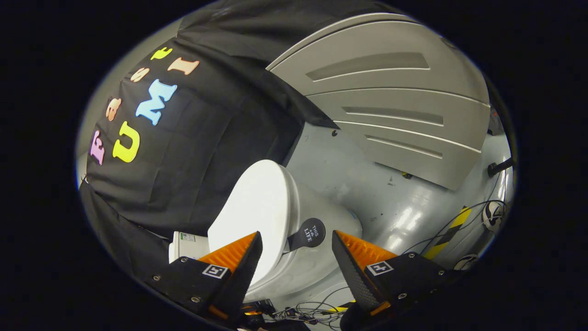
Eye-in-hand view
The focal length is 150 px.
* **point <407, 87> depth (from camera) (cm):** 12
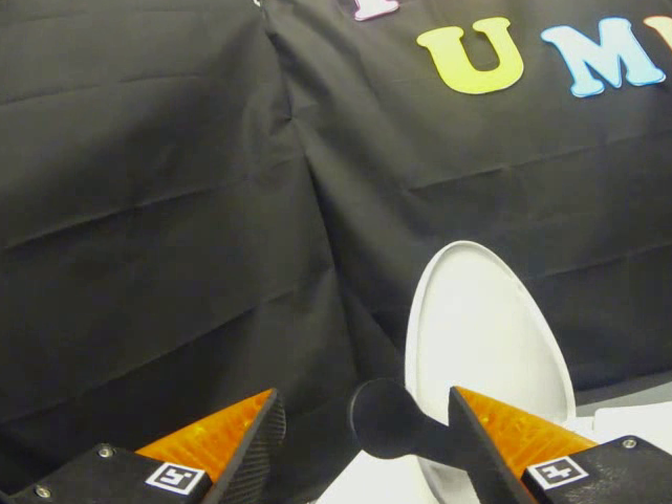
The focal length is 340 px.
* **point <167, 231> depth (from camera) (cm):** 71
